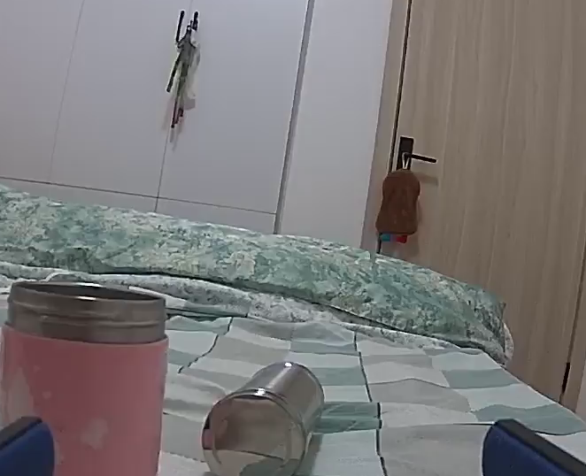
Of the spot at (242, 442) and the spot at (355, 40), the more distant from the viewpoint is the spot at (355, 40).
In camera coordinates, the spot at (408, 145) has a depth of 238.4 centimetres.
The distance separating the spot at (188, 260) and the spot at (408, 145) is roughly 141.8 centimetres.
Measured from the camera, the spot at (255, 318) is 106.5 centimetres away.
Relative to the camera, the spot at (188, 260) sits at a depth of 116.2 centimetres.
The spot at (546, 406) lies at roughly 63.6 centimetres from the camera.
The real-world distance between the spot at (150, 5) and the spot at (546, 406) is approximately 220.8 centimetres.
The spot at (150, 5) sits 238.8 centimetres from the camera.
